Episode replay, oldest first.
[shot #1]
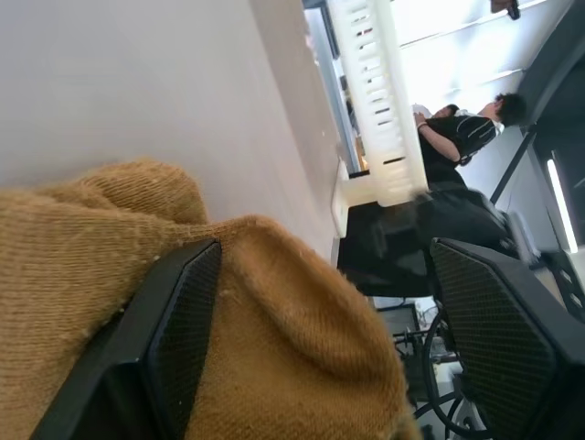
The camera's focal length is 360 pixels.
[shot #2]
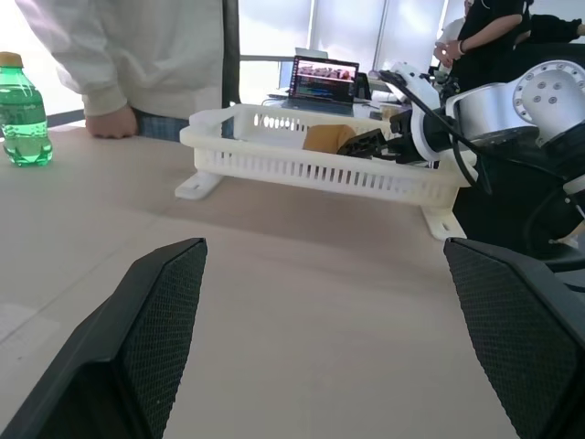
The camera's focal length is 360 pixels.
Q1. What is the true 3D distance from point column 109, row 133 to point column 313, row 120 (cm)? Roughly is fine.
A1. 40 centimetres.

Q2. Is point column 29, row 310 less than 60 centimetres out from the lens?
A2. Yes.

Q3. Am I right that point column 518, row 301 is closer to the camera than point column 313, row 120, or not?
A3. Yes.

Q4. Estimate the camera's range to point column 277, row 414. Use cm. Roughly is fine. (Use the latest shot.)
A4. 22 centimetres.

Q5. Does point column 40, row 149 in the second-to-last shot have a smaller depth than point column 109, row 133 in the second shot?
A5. Yes.

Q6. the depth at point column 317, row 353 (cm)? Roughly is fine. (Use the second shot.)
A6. 27 centimetres.

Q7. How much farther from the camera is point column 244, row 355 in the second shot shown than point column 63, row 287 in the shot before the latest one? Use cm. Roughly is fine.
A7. 20 centimetres.

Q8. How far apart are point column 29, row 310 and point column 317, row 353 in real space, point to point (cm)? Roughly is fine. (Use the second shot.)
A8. 23 centimetres.

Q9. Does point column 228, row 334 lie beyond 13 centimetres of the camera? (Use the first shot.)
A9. No.

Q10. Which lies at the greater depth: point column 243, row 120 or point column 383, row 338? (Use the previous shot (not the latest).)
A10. Point column 243, row 120.

